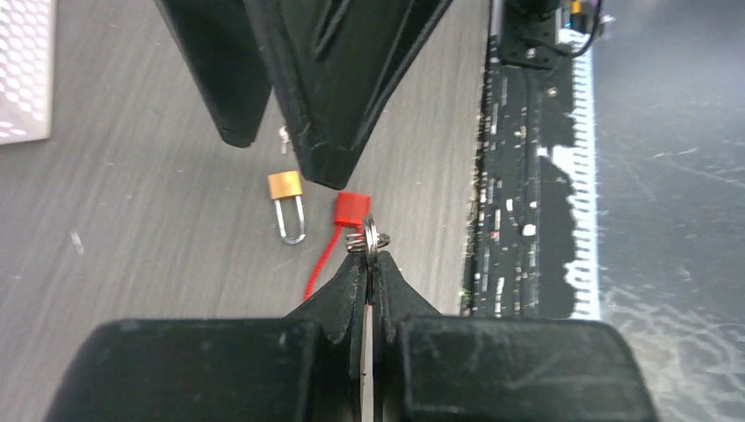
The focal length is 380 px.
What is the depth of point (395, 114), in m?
0.43
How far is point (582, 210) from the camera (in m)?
0.41
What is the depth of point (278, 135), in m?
0.41
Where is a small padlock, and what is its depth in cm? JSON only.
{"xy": [285, 188], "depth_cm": 37.8}
